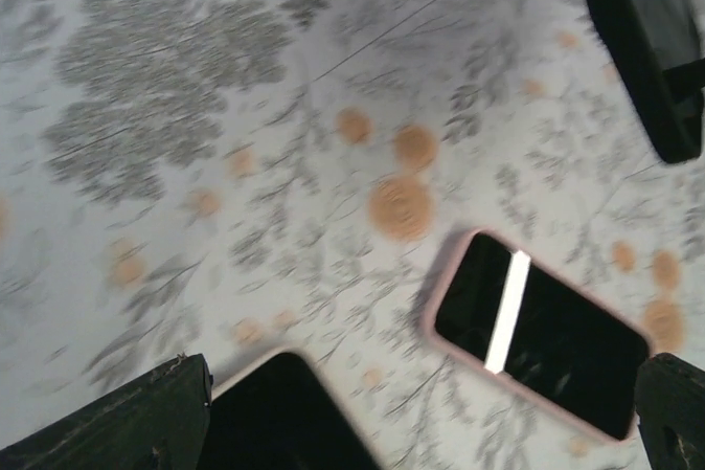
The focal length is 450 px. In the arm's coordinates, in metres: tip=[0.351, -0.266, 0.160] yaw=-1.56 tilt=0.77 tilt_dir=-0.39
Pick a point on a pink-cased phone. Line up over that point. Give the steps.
Pink-cased phone: at (501, 378)
Where the gripper would land: (321, 355)
Offset right in the image: about 0.099 m
Offset up in the image: about -0.015 m
Image right, in the arm's axes = (cos(yaw), sin(yaw)) = (cos(-1.56), sin(-1.56)) = (0.011, -1.000)
Image up, in the arm's axes = (-sin(yaw), cos(yaw)) = (1.000, 0.011)
Move = offset right * image right + offset up * image up = 0.099 * (0.011, -1.000) + (-0.015) * (1.000, 0.011) = (-0.014, -0.099) m
New position = tip + move = (0.351, -0.266) + (-0.014, -0.099) = (0.337, -0.365) m
Distance to move = sqrt((-0.014)^2 + (-0.099)^2) = 0.100 m
Lined up before moving (within 0.02 m)? 0.100 >= 0.02, so no
